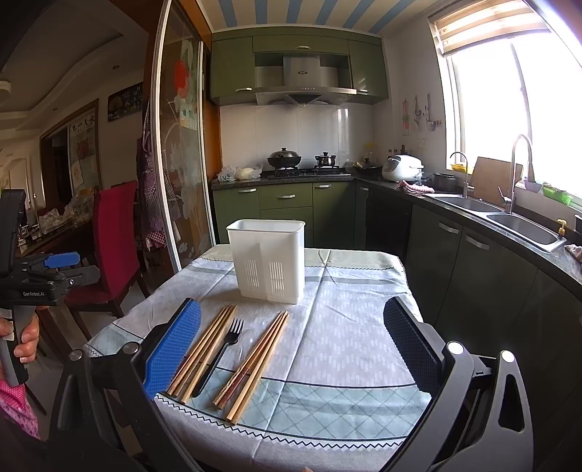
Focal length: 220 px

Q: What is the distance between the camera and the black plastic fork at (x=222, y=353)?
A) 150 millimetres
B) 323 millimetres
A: B)
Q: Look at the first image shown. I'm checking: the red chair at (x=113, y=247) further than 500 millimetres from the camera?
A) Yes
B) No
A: A)
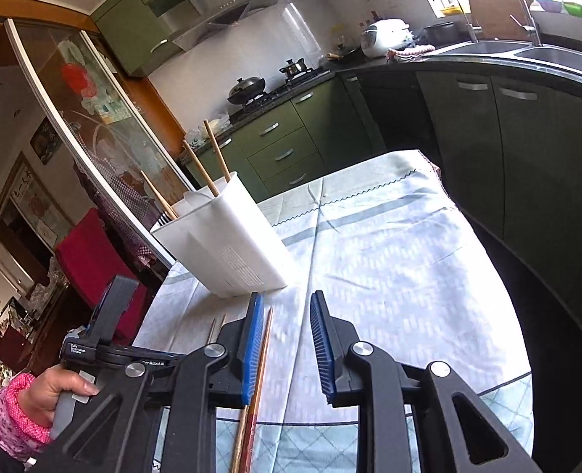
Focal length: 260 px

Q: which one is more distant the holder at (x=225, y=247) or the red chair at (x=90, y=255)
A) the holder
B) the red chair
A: B)
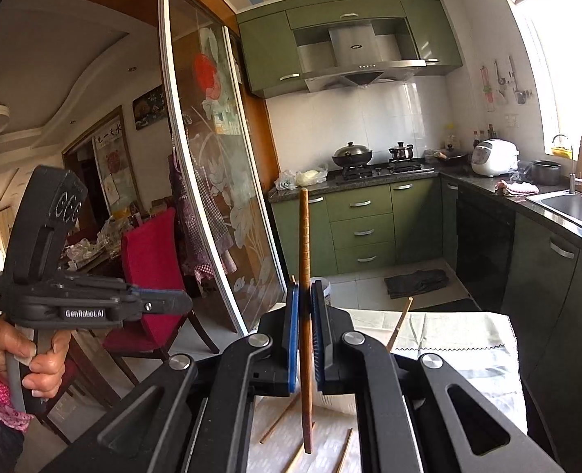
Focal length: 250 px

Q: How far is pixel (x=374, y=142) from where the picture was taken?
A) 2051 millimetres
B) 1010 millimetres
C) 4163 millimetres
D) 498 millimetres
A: A)
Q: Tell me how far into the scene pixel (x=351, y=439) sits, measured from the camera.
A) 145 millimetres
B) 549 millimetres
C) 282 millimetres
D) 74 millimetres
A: C)
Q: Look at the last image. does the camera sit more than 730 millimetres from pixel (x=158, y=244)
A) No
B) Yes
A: B)
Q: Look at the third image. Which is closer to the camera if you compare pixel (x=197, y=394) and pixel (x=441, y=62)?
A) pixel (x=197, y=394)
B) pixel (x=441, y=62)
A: A)
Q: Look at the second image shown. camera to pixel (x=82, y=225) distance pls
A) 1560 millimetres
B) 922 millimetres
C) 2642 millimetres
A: B)
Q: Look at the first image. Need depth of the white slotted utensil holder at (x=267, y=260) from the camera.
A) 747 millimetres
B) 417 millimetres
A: B)
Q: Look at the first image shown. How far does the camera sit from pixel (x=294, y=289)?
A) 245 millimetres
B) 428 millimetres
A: B)
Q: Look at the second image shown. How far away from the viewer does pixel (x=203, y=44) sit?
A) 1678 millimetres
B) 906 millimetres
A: A)
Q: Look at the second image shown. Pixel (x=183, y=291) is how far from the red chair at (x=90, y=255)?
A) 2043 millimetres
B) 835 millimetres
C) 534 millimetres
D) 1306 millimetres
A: B)
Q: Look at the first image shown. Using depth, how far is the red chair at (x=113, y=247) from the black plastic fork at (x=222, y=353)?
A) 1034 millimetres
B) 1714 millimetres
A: A)
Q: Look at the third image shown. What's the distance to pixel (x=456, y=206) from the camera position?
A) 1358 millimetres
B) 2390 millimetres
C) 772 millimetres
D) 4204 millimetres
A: A)
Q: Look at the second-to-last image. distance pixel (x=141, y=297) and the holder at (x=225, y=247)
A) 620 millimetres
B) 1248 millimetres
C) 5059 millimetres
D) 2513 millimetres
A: B)
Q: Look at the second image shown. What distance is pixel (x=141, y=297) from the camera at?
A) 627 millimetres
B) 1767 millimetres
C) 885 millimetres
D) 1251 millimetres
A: D)
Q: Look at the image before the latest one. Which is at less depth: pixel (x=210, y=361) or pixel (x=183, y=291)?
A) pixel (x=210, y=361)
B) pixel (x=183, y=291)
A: A)
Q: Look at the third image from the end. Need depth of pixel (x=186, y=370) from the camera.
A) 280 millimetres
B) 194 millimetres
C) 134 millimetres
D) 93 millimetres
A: A)
